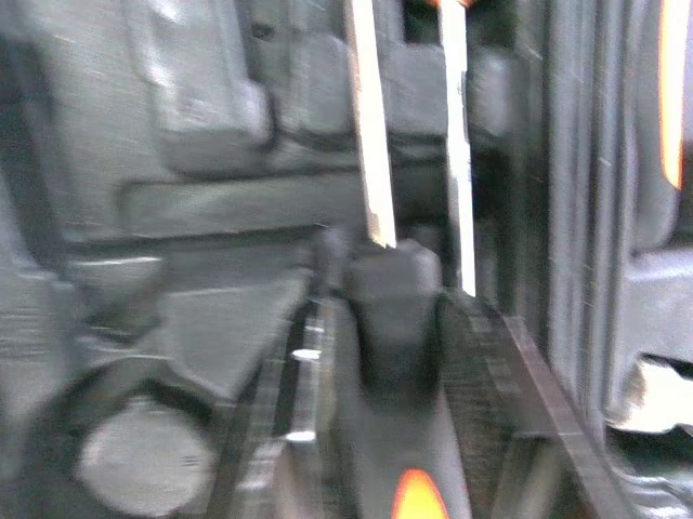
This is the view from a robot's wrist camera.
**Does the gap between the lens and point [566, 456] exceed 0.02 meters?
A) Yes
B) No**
A

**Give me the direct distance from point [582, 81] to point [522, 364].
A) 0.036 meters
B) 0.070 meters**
B

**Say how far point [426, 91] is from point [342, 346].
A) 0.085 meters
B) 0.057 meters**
B

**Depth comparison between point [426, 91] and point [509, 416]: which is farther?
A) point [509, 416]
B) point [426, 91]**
B

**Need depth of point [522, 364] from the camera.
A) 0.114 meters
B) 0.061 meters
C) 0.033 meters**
B

